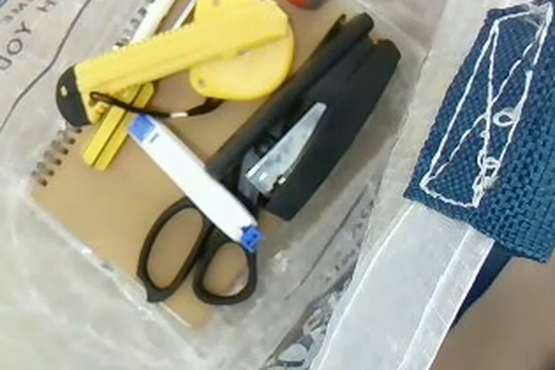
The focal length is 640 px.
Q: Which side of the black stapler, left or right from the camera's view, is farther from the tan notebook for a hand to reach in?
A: right
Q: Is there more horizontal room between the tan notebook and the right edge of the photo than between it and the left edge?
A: yes
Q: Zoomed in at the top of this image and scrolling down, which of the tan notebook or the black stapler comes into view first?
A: the black stapler
